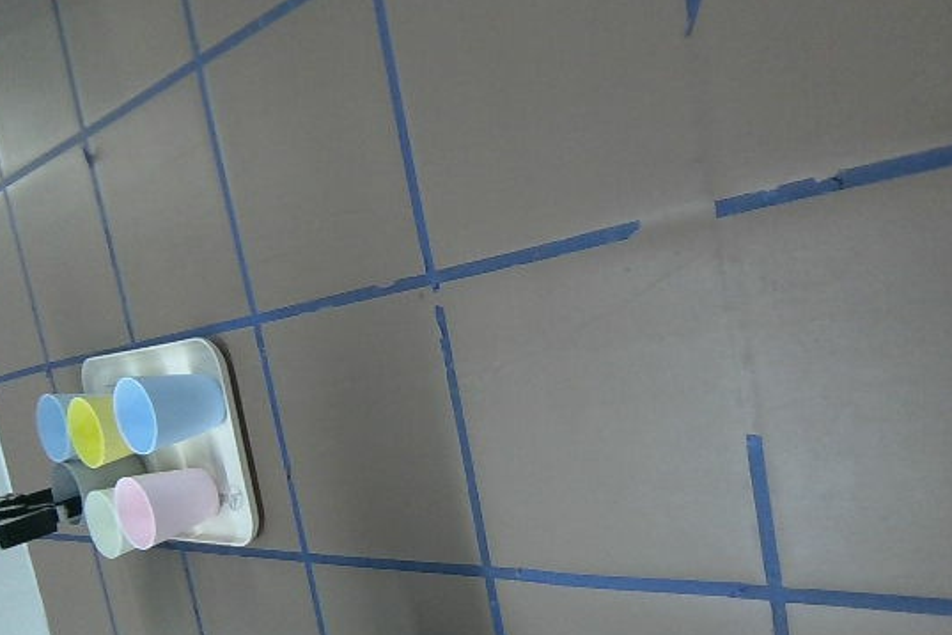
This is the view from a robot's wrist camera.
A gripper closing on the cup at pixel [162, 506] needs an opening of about 6.9cm.
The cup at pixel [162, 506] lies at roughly 84.1cm from the camera.
